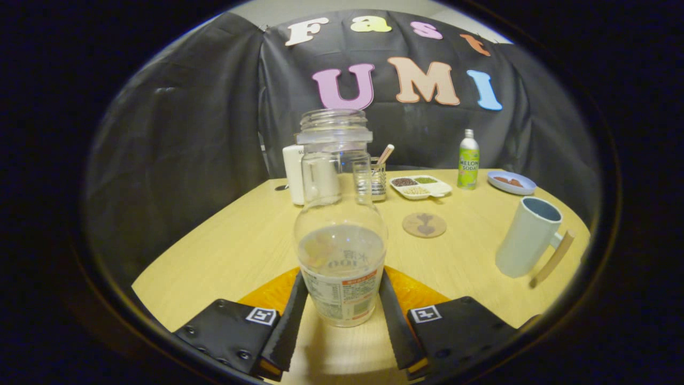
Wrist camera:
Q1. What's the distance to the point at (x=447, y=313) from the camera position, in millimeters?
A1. around 57 millimeters

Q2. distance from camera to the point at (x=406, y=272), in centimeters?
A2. around 19.2 centimeters

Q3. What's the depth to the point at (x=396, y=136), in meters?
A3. around 0.727 meters

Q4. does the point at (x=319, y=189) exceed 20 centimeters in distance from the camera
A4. no

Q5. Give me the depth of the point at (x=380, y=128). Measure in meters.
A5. around 0.721 meters

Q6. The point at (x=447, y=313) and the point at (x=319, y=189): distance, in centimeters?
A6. around 10.0 centimeters

